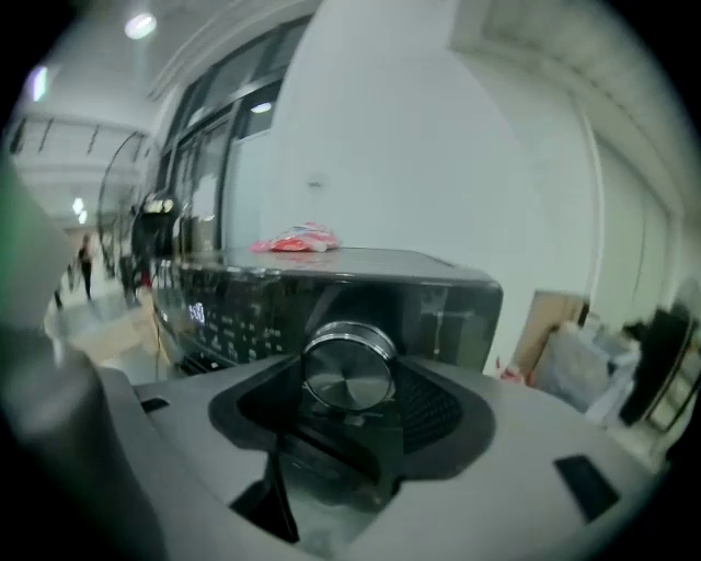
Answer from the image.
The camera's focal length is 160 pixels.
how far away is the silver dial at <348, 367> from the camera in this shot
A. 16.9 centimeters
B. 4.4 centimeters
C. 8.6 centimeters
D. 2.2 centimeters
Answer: C
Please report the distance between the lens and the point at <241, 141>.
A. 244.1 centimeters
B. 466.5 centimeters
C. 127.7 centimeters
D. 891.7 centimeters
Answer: C
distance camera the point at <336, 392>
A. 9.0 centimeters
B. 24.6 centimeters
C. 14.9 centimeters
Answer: A
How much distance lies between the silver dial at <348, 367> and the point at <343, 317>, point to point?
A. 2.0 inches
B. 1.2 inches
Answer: B
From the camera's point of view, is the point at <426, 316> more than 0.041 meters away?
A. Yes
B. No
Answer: A
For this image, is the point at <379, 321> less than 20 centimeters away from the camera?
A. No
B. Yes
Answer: B
